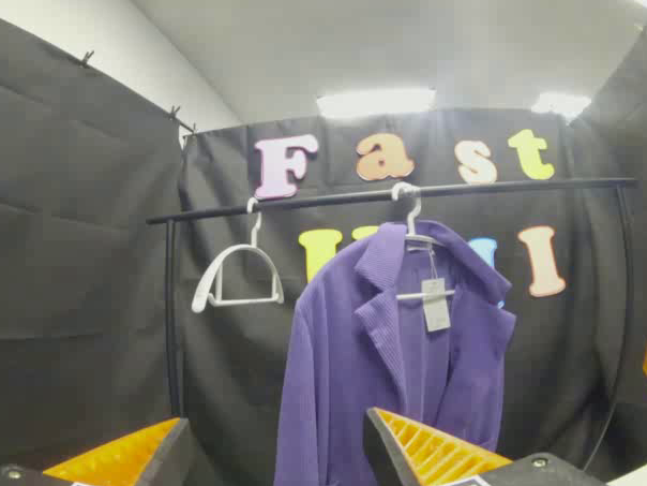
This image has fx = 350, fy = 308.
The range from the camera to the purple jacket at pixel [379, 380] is 431 mm.
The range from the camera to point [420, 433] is 116 mm.
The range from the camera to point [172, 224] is 653 mm.
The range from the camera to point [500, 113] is 1284 mm.
